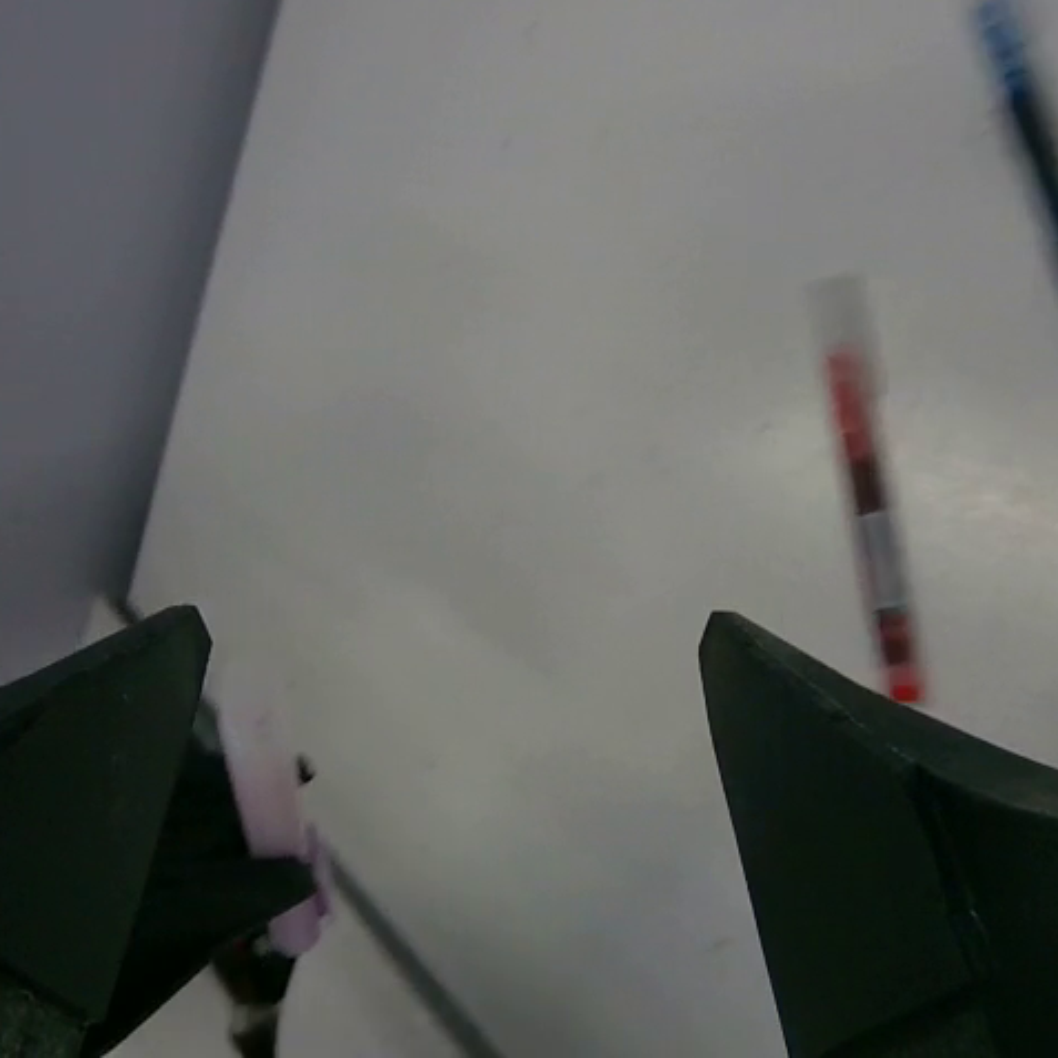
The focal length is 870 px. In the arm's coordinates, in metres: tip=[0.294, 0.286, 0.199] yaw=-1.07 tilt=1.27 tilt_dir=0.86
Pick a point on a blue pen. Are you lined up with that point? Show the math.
Blue pen: pixel (1023, 80)
Going straight down, the gripper lands at: (901, 674)
Gap right in the picture: about 0.058 m
Gap up in the picture: about 0.175 m
Picture right, in the arm's axes = (cos(yaw), sin(yaw)) = (cos(-1.07), sin(-1.07)) = (0.480, -0.877)
Picture up, in the arm's axes = (-sin(yaw), cos(yaw)) = (0.877, 0.480)
Move = gap right * picture right + gap up * picture up = 0.058 * (0.480, -0.877) + 0.175 * (0.877, 0.480) = (0.181, 0.033) m
Goal = tip + move = (0.294, 0.286) + (0.181, 0.033) = (0.475, 0.319) m
Distance to move = sqrt(0.181^2 + 0.033^2) = 0.184 m
Lined up (within 0.02 m)? 0.184 >= 0.02, so no
